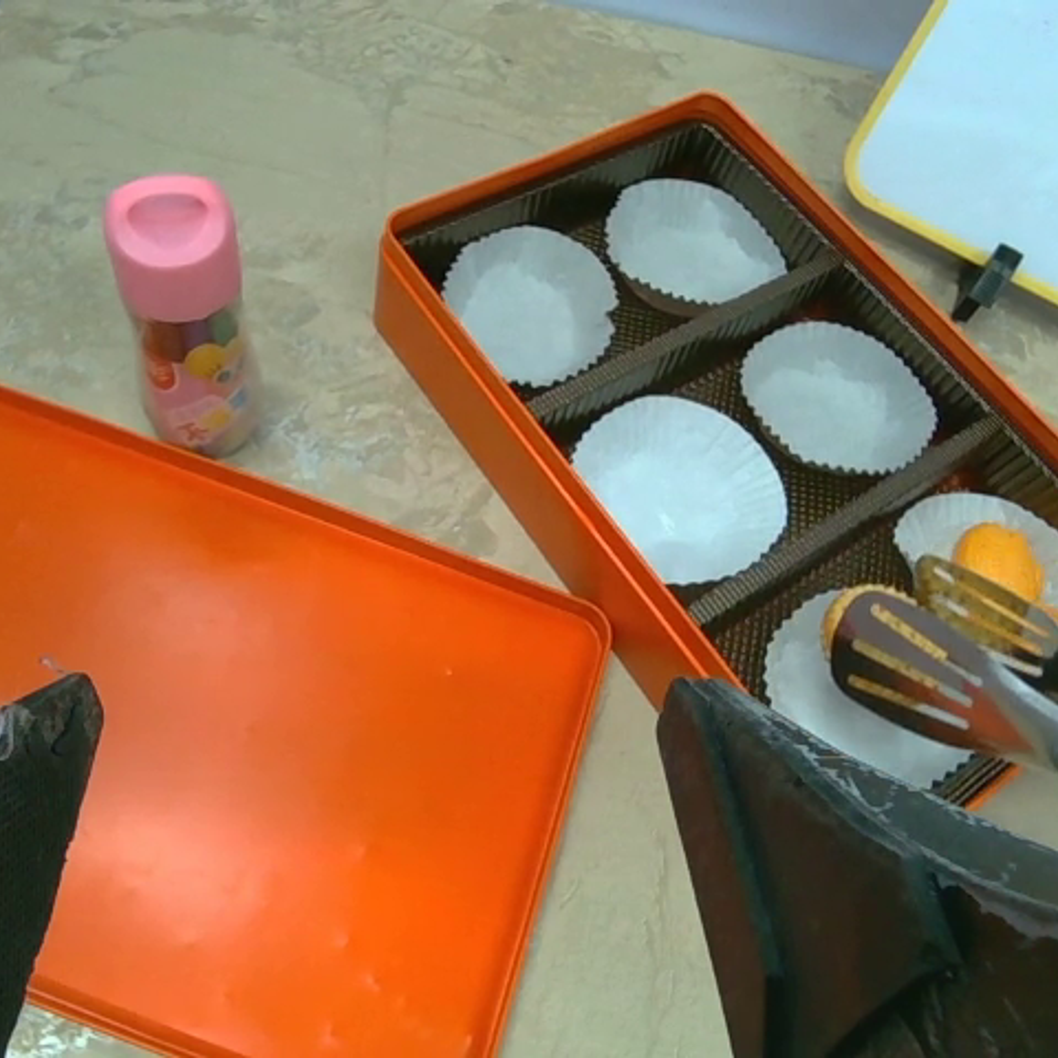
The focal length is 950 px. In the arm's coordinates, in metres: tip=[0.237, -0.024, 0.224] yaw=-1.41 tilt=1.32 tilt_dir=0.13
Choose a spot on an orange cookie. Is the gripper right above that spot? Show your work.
Orange cookie: pixel (829, 627)
Where the gripper would land: (363, 889)
Offset right in the picture ≈ 0.168 m
Offset up in the picture ≈ 0.088 m
Picture right, in the arm's axes = (cos(yaw), sin(yaw)) = (cos(-1.41), sin(-1.41)) = (0.160, -0.987)
Picture up, in the arm's axes = (-sin(yaw), cos(yaw)) = (0.987, 0.160)
Move = offset right * picture right + offset up * picture up = 0.168 * (0.160, -0.987) + 0.088 * (0.987, 0.160) = (0.114, -0.152) m
Goal = tip + move = (0.237, -0.024) + (0.114, -0.152) = (0.351, -0.176) m
Distance to move = sqrt(0.114^2 + (-0.152)^2) = 0.190 m
Lined up (within 0.02 m)? 0.190 >= 0.02, so no
